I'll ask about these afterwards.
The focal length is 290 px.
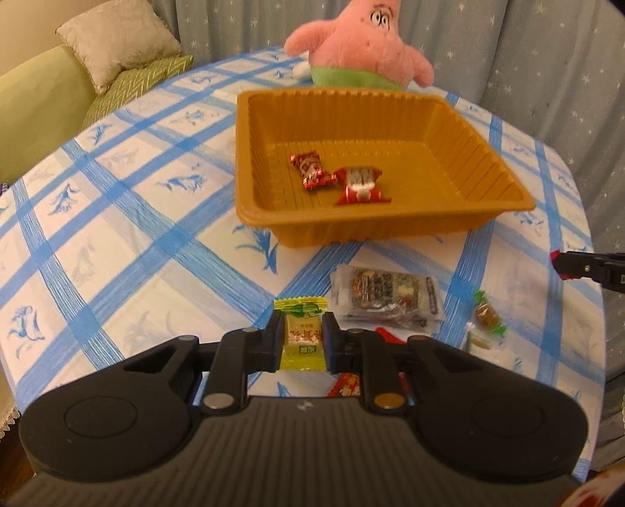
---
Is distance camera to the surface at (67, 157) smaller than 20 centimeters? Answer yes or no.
no

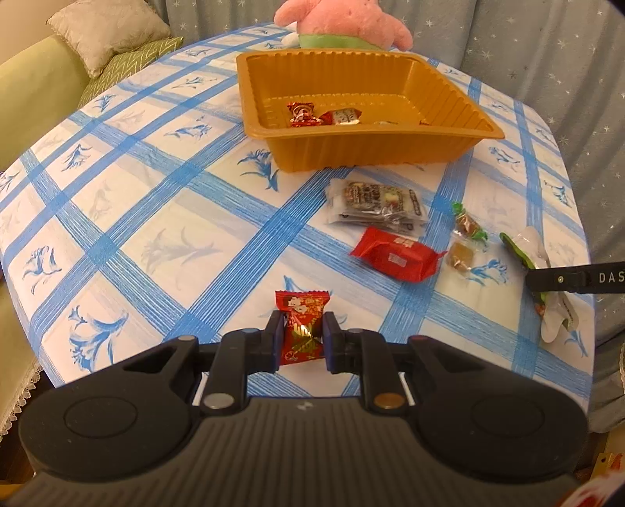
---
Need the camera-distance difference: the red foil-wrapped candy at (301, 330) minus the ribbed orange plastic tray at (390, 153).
-12.8 centimeters

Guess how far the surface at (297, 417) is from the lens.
5.5 centimeters

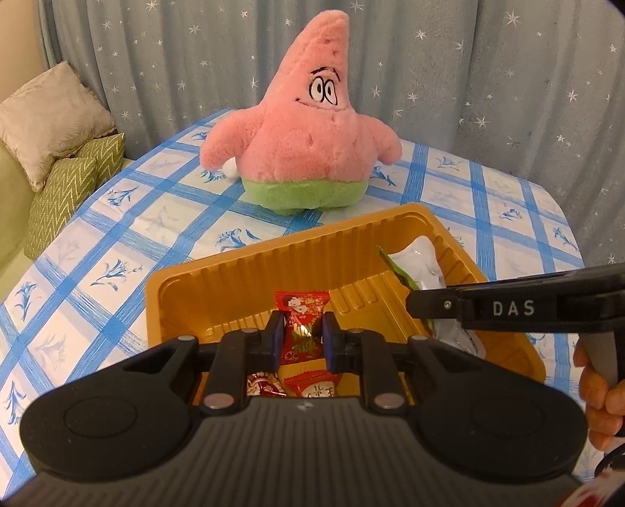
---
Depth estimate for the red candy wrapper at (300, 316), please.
15.3 centimeters

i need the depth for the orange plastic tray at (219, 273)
23.6 centimeters

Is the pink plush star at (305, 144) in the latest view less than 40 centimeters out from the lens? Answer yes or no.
yes

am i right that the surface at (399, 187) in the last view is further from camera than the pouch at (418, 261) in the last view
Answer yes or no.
yes

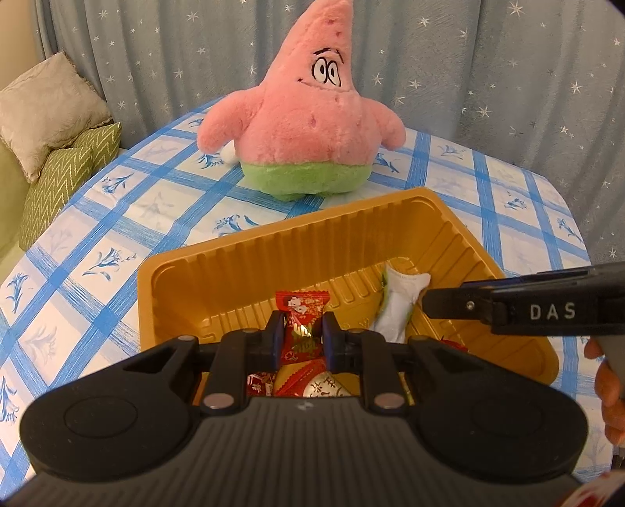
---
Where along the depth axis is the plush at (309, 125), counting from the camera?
26.1 centimeters

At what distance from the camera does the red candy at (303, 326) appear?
14.9 centimeters

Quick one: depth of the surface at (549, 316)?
8.1 centimeters

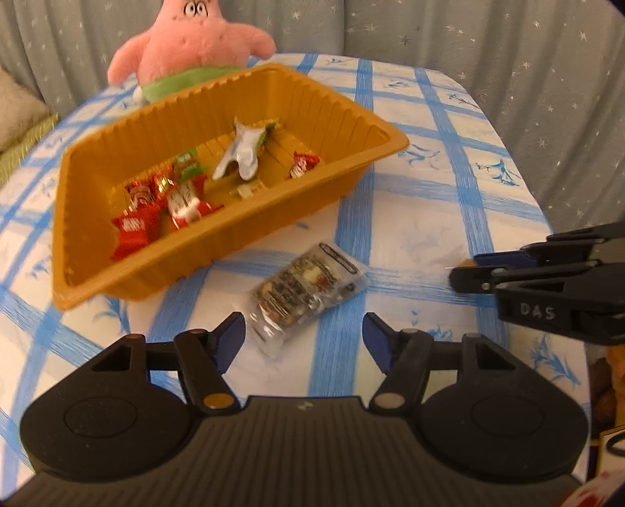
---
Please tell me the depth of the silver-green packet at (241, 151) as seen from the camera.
25.7 centimeters

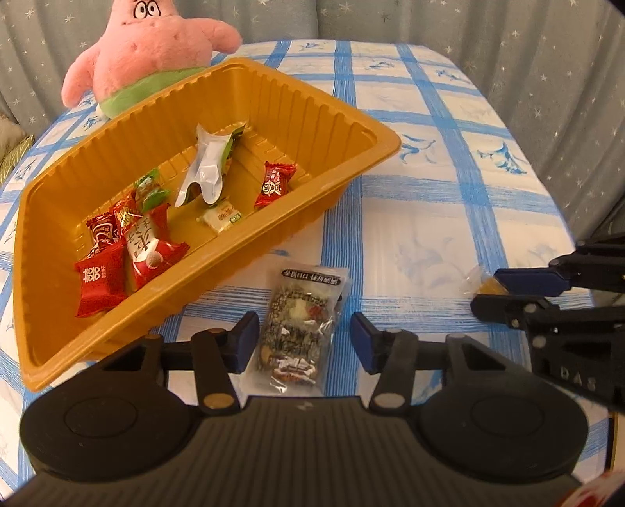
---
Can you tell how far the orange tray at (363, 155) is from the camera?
16.1 centimeters

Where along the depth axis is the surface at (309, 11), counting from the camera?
43.6 centimeters

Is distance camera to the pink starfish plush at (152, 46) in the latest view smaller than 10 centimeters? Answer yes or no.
no

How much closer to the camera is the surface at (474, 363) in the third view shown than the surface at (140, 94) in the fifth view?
32.3 centimeters

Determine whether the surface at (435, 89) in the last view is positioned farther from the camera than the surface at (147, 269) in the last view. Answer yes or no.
yes

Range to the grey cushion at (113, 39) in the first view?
70.5 centimeters

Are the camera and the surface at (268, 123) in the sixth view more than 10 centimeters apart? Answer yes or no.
yes

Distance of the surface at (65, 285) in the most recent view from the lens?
17.5 centimeters

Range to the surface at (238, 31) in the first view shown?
77.4 centimeters

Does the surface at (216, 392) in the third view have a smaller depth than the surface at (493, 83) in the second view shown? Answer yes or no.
yes

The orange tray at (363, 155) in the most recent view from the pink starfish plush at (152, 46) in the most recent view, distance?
27.9 centimeters

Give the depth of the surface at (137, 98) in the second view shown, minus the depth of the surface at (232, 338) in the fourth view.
27.5 centimeters

